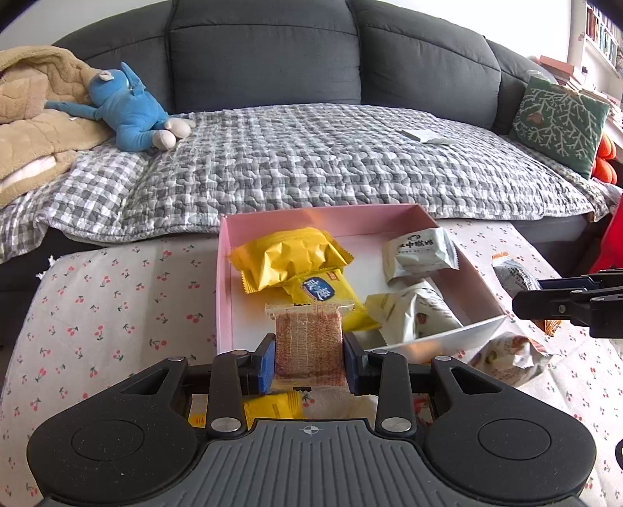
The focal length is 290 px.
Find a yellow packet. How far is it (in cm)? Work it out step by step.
Position in the image: (275, 257)
Edges: (283, 231), (296, 275)
Size in the image = sqrt((296 - 283)^2 + (275 - 231)^2) = 46 px
Physical size: about 4.6 cm
Distance from the camera = focal length * physical size / size in the image = 290 * 4.6 / 46 = 29.0 cm
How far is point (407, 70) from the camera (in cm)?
72.3
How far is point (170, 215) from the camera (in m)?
0.340
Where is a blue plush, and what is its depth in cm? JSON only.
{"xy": [131, 110], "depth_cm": 47.2}
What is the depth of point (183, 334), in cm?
25.4
